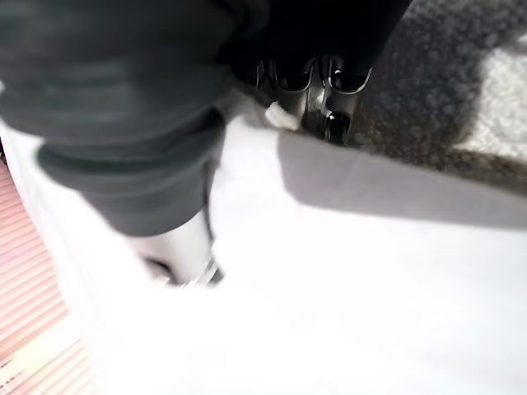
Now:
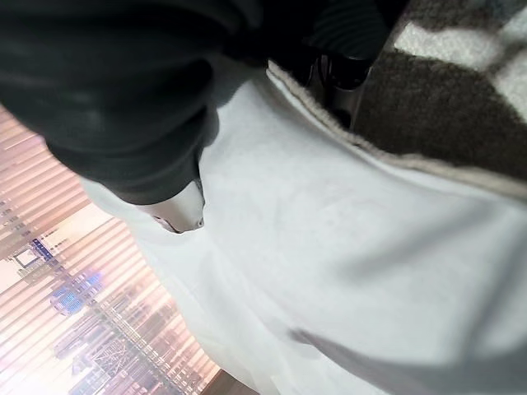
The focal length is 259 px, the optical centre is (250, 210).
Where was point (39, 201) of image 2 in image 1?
out of view
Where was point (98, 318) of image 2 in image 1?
out of view
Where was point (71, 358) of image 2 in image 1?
out of view
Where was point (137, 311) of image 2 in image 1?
out of view
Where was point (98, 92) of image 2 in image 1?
moved
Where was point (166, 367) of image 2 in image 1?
out of view
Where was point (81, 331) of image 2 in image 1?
out of view
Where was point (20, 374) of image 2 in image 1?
out of view
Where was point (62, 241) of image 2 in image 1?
out of view
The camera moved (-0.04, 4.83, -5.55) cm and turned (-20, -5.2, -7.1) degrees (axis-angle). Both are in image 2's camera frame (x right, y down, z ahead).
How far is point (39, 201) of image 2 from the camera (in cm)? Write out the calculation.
Match in image 1: out of view, so can't triangulate
Estimated depth ≈ 78.4 cm
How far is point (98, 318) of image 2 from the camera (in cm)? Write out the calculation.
Match in image 1: out of view, so can't triangulate
Estimated depth ≈ 79.7 cm
